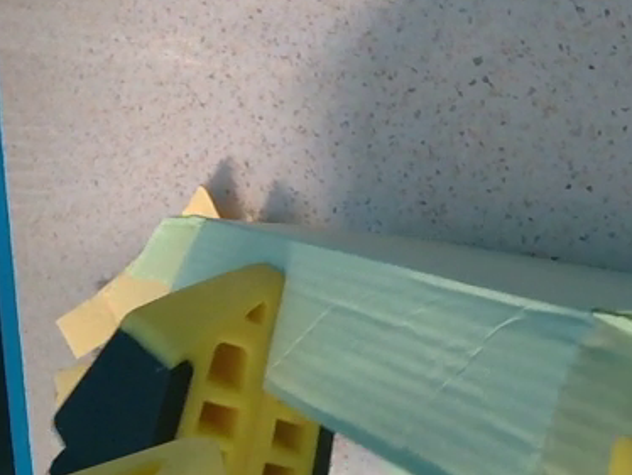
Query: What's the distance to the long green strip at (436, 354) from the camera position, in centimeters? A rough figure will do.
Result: about 12 cm
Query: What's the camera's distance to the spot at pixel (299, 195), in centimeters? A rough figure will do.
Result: about 36 cm
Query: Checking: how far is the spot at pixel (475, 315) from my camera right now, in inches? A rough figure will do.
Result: about 5 in
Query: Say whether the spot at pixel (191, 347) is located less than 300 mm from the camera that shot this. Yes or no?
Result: yes
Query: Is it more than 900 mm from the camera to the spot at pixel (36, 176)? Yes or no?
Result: no
